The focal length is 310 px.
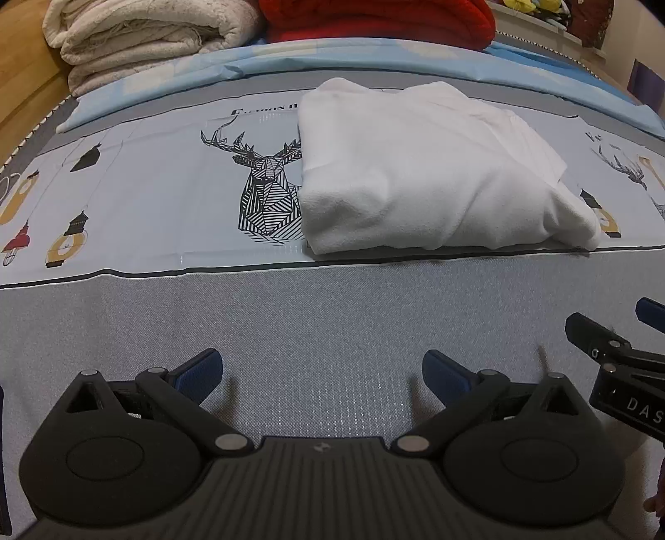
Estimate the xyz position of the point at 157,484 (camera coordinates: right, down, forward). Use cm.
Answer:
(-3.1, 3.9, 4.2)

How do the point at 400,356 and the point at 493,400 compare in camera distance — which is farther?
the point at 400,356

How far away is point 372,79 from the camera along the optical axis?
1.378ft

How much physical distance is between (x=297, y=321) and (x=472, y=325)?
119 millimetres

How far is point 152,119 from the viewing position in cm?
38.4

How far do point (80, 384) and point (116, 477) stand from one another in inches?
2.00

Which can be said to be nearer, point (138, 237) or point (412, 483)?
point (412, 483)

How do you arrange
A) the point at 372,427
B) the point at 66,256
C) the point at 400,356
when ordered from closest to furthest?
the point at 372,427 < the point at 400,356 < the point at 66,256

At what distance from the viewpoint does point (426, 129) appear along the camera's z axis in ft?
0.737

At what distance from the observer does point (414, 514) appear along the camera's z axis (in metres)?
0.040

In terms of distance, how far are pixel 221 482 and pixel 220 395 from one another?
13.7 centimetres

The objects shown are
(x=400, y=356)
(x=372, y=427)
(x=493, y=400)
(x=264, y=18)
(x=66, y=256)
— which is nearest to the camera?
(x=493, y=400)

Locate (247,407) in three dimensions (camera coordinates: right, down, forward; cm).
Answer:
(-4.6, 7.7, 16.8)

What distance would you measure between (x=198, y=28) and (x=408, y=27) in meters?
0.473

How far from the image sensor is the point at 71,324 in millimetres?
197

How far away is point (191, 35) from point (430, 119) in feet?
1.968

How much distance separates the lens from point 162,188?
0.924 ft

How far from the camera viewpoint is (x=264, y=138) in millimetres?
321

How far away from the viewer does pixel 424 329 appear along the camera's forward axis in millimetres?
192

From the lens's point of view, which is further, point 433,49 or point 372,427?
point 433,49

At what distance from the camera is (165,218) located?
0.257m

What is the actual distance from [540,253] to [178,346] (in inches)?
11.80

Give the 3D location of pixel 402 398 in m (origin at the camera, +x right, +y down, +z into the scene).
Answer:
(0.046, 0.071, 0.169)
